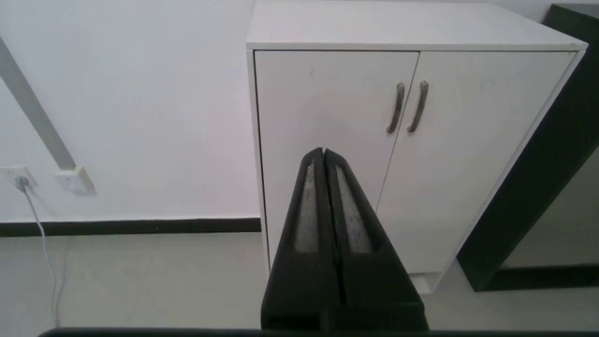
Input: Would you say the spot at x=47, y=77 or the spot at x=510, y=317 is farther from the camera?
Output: The spot at x=510, y=317.
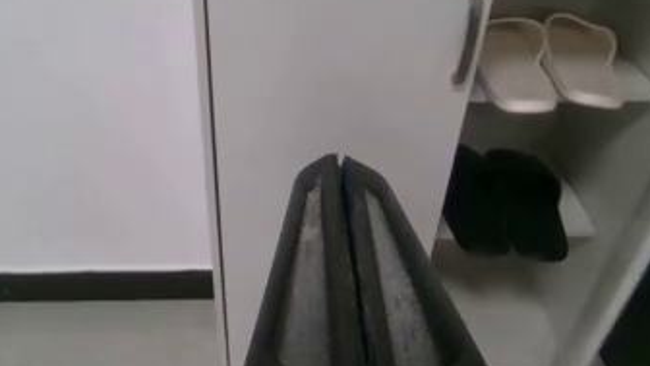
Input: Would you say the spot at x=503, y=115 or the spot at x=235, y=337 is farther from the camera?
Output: The spot at x=503, y=115.
